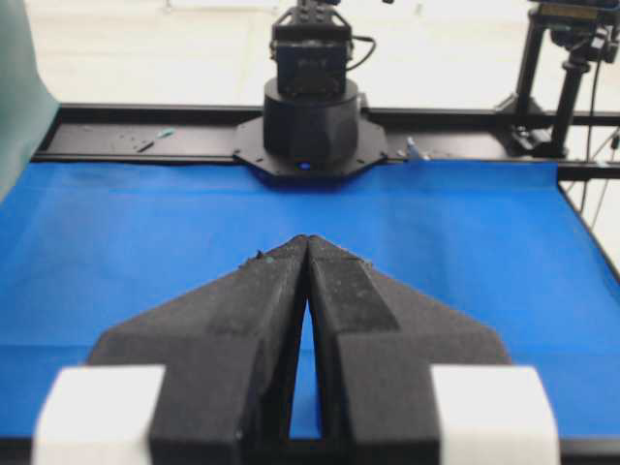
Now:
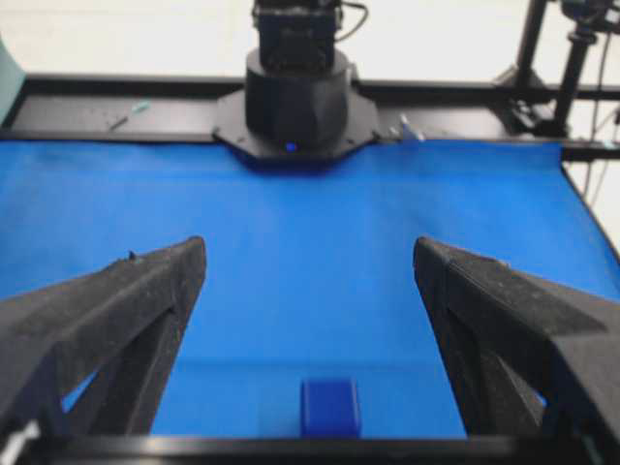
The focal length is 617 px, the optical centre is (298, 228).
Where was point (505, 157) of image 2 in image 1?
[505, 176]
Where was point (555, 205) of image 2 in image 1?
[552, 219]
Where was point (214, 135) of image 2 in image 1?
[235, 156]
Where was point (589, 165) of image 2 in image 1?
[585, 183]
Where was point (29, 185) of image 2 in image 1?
[65, 201]
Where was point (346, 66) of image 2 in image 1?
[356, 94]
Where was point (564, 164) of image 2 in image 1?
[561, 182]
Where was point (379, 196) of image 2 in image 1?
[387, 211]
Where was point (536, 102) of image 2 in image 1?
[535, 127]
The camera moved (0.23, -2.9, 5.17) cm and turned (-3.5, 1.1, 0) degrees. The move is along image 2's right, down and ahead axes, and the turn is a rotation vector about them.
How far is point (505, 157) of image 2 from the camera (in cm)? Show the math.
Match in image 1: (505, 176)
Lens distortion: small
Without the rotation = (505, 176) rotated by (3.5, -1.1, 0) degrees = (493, 138)
Parallax in y = 138 − 157 = -19 px
Pixels from centre = 138 − 228 = -90 px
Depth = (focal length × move down − pixels from centre × move ahead) / parallax = (617 × (-2.9) − (-90) × 5.17) / (-19) = (-1789.3 − (-465.3)) / (-19) = -1324 / (-19) = 69.7 cm
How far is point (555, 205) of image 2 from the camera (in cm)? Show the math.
Match in image 1: (552, 219)
Lens distortion: small
Without the rotation = (552, 219) rotated by (3.5, -1.1, 0) degrees = (539, 181)
Parallax in y = 181 − 205 = -24 px
Pixels from centre = 181 − 228 = -47 px
Depth = (focal length × move down − pixels from centre × move ahead) / parallax = (617 × (-2.9) − (-47) × 5.17) / (-24) = (-1789.3 − (-242.99)) / (-24) = -1546.31 / (-24) = 64.4 cm
